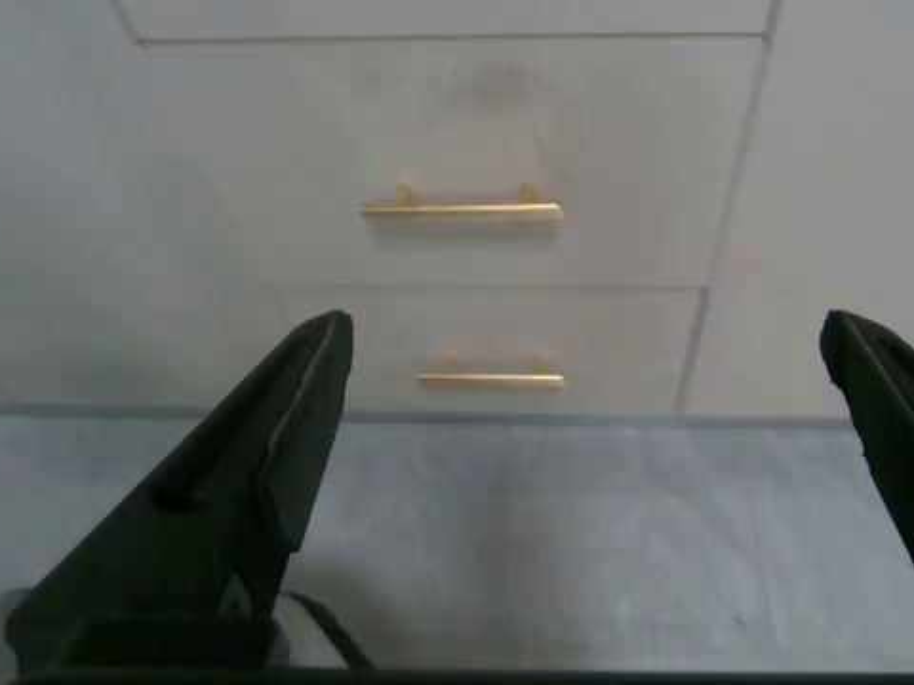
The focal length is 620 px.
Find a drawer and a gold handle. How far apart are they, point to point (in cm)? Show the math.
Drawer: pixel (596, 117), depth ≈ 41.9 cm
Gold handle: pixel (530, 210), depth ≈ 48.2 cm
Difference across the image ≈ 6.8 cm
Depth difference = 48.2 - 41.9 = 6.3 cm
Straight-line distance = √(difference across the image² + depth difference²) = √(6.8² + 6.3²) = 9.3 cm
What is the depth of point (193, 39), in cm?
38.3
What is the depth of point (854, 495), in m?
0.689
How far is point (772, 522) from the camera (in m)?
0.679
